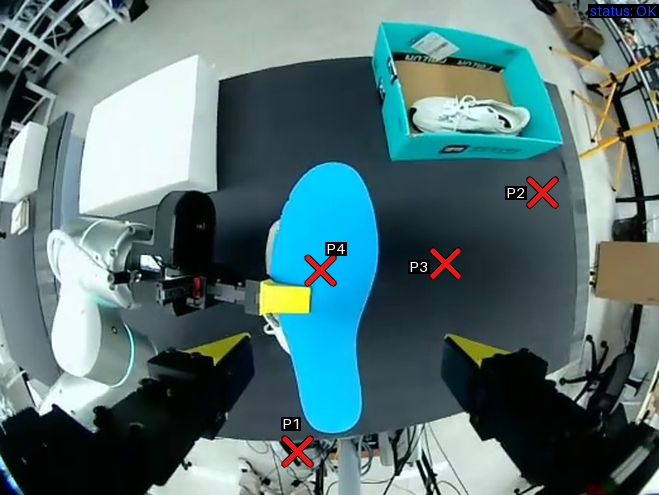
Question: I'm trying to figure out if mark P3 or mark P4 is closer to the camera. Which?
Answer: mark P4

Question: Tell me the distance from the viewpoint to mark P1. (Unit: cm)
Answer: 102.3

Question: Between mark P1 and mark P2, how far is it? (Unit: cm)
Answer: 146.8

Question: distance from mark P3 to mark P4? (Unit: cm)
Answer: 44.5

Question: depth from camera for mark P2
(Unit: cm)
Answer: 55.2

